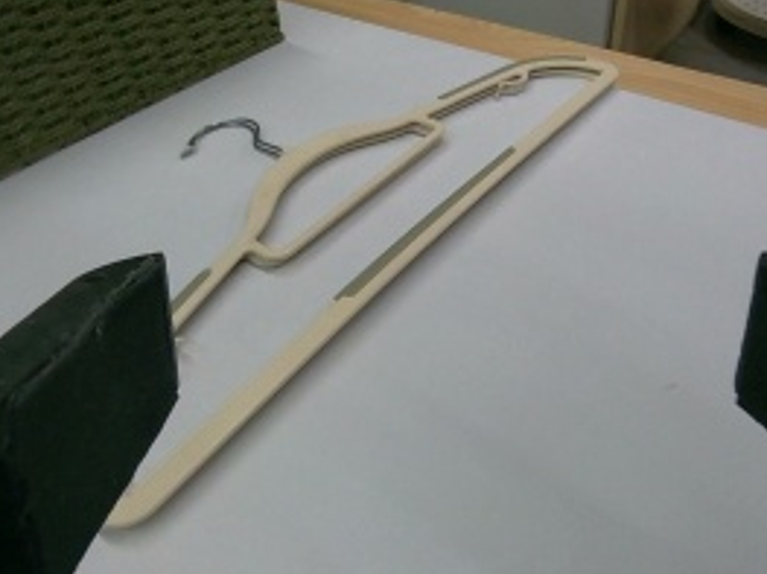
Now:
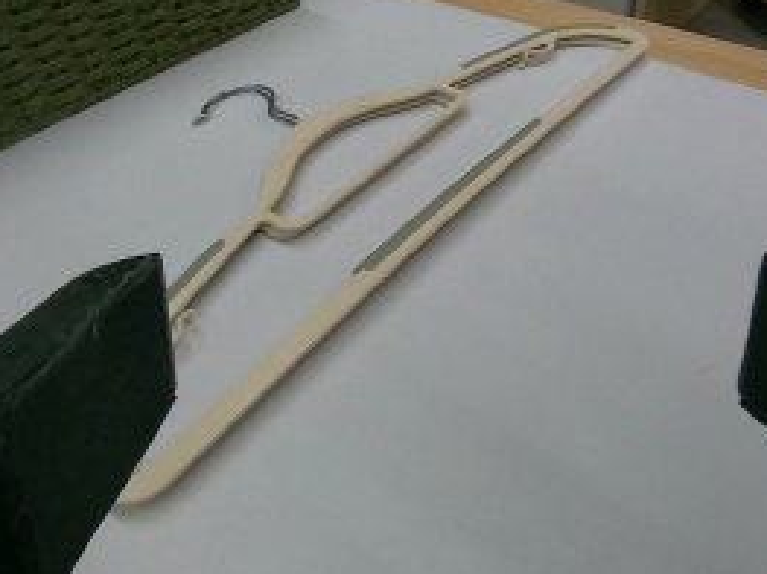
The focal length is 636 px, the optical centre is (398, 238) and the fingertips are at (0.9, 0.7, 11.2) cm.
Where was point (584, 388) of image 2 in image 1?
[563, 404]
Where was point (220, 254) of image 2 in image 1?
[206, 283]
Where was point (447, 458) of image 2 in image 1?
[432, 472]
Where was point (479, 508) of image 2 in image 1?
[464, 519]
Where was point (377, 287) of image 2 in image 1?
[358, 312]
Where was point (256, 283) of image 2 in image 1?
[243, 310]
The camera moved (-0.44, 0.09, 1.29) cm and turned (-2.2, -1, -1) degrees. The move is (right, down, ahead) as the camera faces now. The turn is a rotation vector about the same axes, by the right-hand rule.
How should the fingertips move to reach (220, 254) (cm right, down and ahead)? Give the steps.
Match in image 1: (206, 283)
Lens distortion: small
Corrected for the turn = (206, 283) rotated by (2.2, 1, 1) degrees = (218, 255)
Disparity in x = 218 - 220 = -2 px, too small to triangulate
Estimated depth: about 31.2 cm
Right of the camera = (x - centre x) * depth / focal length = (220 - 398) * 31.2 / 636 = -8.7 cm
Down from the camera = (y - centre y) * depth / focal length = (254 - 238) * 31.2 / 636 = 0.8 cm
Offset = (right, down, depth) - fingertips = (-8.7, 0.8, 31.2) - (0.9, 0.7, 11.2) = (-9.6, 0.1, 20.0) cm
Would closing now pinch that exact spot? no
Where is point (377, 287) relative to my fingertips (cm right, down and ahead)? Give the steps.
Match in image 1: (358, 312)
Lens distortion: small
Corrected for the turn = (358, 312) rotated by (2.2, 1, 1) degrees = (368, 287)
Disparity in x = 368 - 377 = -9 px, too small to triangulate
Estimated depth: about 29.2 cm
Right of the camera = (x - centre x) * depth / focal length = (377 - 398) * 29.2 / 636 = -1.0 cm
Down from the camera = (y - centre y) * depth / focal length = (287 - 238) * 29.2 / 636 = 2.2 cm
Offset = (right, down, depth) - fingertips = (-1.0, 2.2, 29.2) - (0.9, 0.7, 11.2) = (-1.9, 1.5, 18.0) cm
Would closing now pinch that exact spot? no
